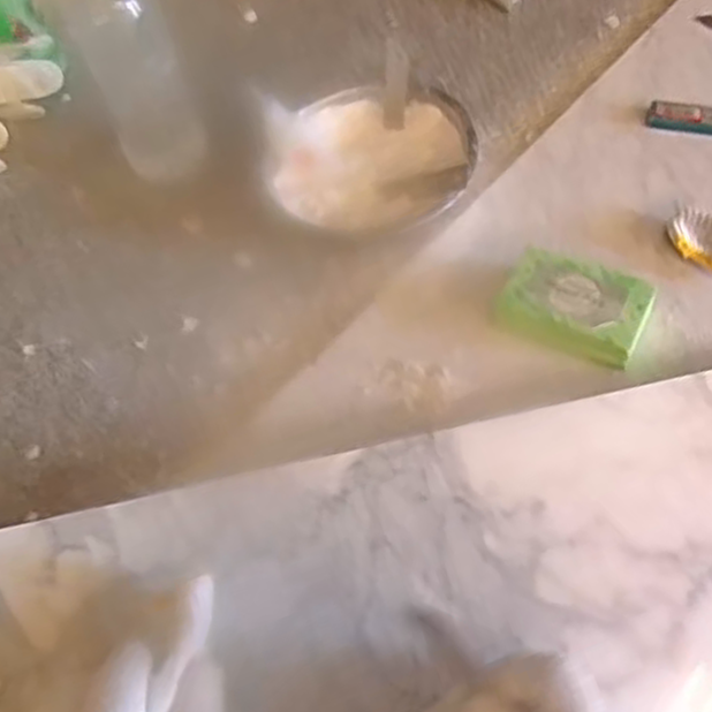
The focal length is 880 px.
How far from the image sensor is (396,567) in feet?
1.59

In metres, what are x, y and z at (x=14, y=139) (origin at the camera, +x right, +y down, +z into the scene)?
(-0.289, -0.184, 0.771)

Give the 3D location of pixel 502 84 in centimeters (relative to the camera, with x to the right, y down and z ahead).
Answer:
(12.6, -23.1, 74.1)

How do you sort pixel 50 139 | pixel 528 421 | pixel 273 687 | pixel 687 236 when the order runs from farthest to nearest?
pixel 50 139 > pixel 687 236 > pixel 528 421 > pixel 273 687

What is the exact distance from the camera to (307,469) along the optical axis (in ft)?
1.72

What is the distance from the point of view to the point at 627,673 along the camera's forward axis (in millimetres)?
454

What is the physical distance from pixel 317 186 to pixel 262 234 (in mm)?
64

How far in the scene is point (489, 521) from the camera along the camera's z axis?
500 mm

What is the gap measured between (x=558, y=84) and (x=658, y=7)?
5.48 inches

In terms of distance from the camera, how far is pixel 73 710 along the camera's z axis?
0.42 metres

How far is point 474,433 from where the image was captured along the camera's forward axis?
0.53 m

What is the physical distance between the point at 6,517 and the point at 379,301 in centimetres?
28.1

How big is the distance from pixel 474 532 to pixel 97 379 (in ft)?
0.96

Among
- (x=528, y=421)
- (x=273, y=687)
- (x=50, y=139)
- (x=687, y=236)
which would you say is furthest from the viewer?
(x=50, y=139)

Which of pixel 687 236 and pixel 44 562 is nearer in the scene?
pixel 44 562

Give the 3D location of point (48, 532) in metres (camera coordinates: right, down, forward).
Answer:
(-0.170, 0.099, 0.501)

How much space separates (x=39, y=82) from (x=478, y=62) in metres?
0.38

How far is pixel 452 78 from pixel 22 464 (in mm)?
457

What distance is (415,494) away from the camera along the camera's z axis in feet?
1.66

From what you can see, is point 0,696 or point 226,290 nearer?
point 0,696

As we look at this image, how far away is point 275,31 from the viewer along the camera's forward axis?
2.673 ft

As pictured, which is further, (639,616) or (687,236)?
(687,236)

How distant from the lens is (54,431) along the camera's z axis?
605 millimetres
